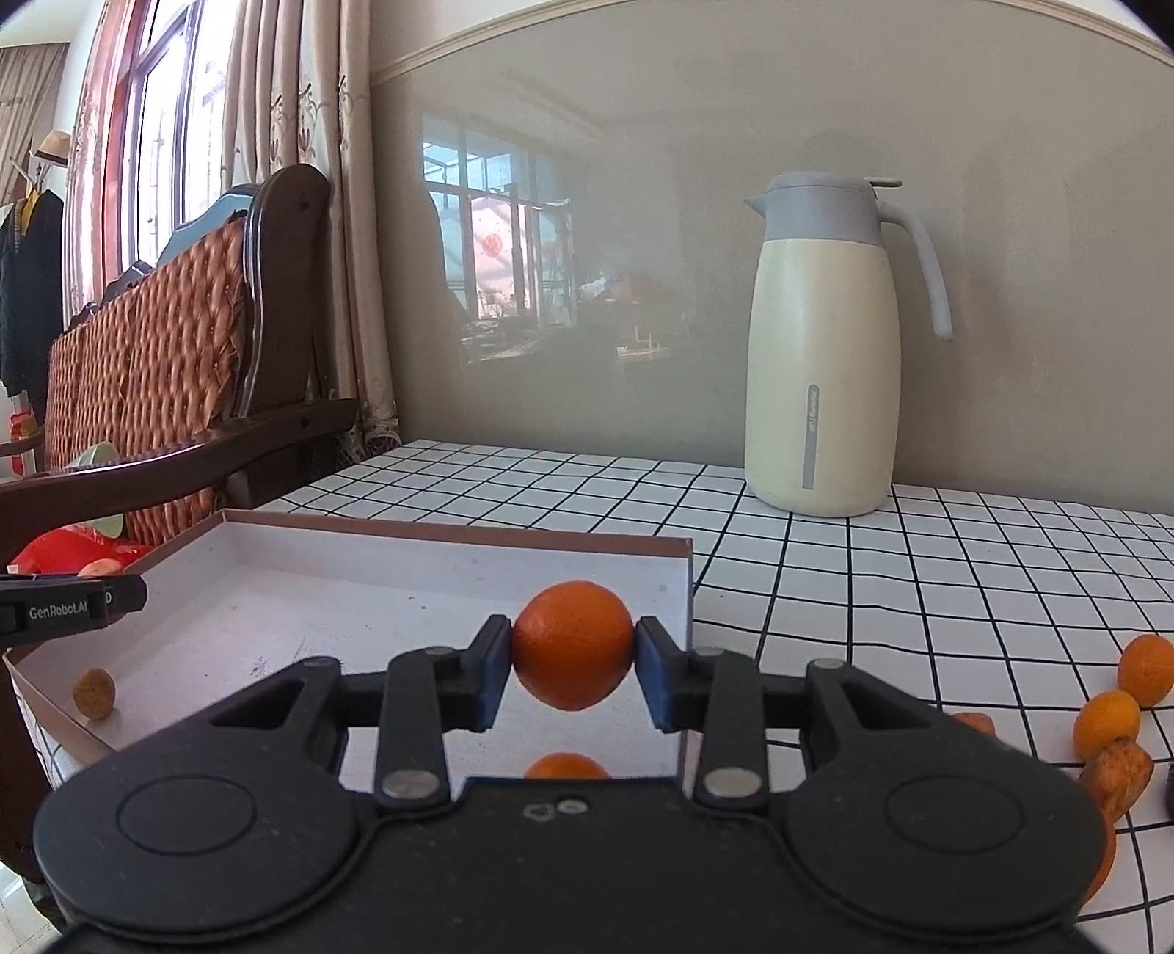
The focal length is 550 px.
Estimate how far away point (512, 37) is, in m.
0.50
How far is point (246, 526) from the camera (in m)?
0.34
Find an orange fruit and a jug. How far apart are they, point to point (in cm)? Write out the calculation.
Orange fruit: pixel (572, 634), depth ≈ 12.6 cm
Jug: pixel (825, 336), depth ≈ 36.1 cm
Difference in the image plane ≈ 23.9 cm
Depth difference = 36.1 - 12.6 = 23.5 cm
Distance = sqrt(difference in the image plane^2 + depth difference^2) = sqrt(23.9^2 + 23.5^2) = 33.5 cm
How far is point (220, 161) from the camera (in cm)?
66.0
